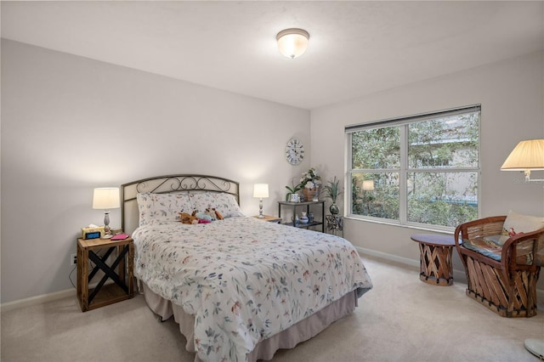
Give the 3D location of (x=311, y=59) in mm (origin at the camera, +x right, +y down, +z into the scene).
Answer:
(452, -1384, 3064)

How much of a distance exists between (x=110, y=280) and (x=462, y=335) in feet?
11.8

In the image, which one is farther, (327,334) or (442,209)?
(442,209)

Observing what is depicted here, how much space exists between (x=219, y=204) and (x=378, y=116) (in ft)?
9.31

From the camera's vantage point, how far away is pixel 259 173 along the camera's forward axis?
4.62 metres

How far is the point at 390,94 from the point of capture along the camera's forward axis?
4.12 m

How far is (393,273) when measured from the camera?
141 inches

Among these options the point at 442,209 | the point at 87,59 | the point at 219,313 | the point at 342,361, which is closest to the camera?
the point at 219,313

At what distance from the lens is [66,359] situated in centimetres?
189

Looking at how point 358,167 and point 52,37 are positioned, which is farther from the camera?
point 358,167

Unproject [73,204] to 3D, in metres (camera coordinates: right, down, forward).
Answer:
(-2.17, 0.26, 2.93)

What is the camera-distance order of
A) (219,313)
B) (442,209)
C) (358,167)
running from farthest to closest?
(358,167) > (442,209) > (219,313)

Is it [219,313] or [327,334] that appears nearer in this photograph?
[219,313]

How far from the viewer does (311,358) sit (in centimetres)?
191

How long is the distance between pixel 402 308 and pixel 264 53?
2.96m

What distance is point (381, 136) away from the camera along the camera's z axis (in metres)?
4.45

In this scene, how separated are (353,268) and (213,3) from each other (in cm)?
252

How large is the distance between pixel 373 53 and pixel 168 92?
258 cm

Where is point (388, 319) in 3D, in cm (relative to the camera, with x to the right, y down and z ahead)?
(105, 125, 241)

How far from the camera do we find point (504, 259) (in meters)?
2.36

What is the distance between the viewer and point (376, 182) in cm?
452

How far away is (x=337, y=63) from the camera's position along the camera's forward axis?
316 cm

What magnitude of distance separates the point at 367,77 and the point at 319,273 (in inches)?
108
